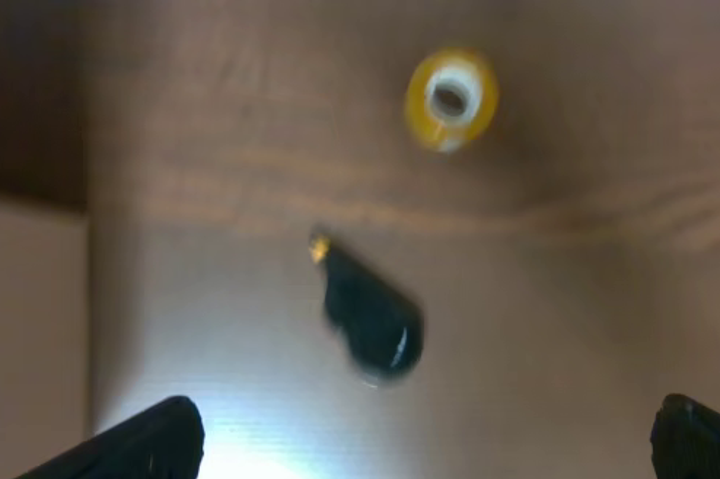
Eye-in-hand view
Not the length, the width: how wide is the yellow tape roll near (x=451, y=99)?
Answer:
60 millimeters
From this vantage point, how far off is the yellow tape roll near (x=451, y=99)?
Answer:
304 millimeters
